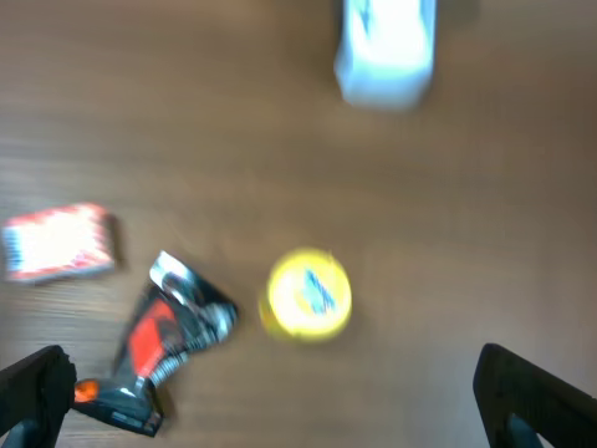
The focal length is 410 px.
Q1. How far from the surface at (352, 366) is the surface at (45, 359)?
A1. About 31.2cm apart.

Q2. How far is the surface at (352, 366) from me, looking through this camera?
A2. About 36.1cm from the camera.

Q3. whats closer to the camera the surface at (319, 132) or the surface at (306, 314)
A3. the surface at (306, 314)

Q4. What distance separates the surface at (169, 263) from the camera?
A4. 34.9cm or so.

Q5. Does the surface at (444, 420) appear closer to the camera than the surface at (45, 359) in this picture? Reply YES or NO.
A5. NO

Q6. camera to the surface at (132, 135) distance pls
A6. The camera is 38.6cm from the surface at (132, 135).

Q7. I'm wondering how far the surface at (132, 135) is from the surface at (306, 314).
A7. They're about 25.1cm apart.

